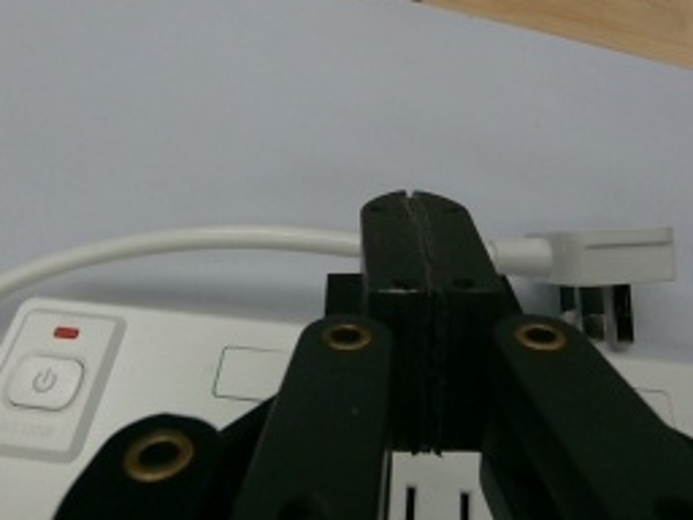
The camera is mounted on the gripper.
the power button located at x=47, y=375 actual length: 1.9 cm.
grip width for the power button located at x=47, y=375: 1.2 cm.
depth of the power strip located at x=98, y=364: 15.5 cm.
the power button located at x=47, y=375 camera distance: 15.3 cm.
